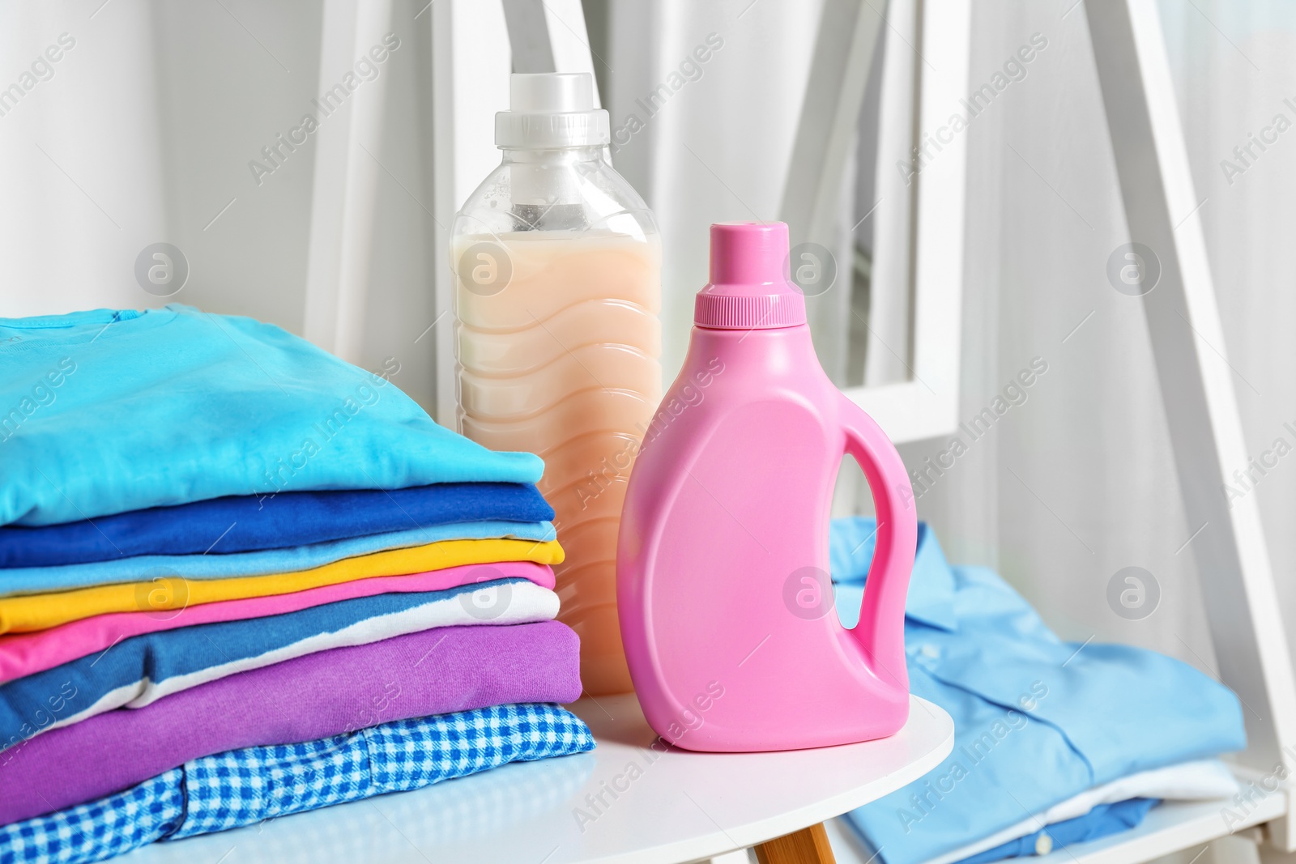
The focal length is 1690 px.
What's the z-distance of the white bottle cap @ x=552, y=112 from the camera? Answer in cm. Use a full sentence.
As far as I can tell, the white bottle cap @ x=552, y=112 is 84.3 centimetres from the camera.
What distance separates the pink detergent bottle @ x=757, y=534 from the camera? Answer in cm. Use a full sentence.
The scene depth at the pink detergent bottle @ x=757, y=534 is 78.3 centimetres.
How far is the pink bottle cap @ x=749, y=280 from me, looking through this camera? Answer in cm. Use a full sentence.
The pink bottle cap @ x=749, y=280 has a depth from the camera of 78.9 centimetres.
